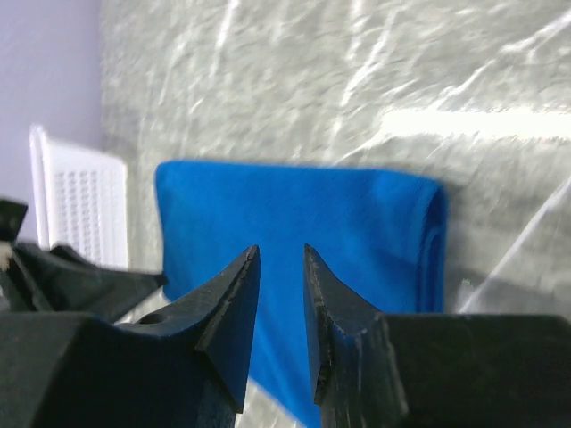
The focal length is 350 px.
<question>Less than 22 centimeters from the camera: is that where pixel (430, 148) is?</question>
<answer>yes</answer>
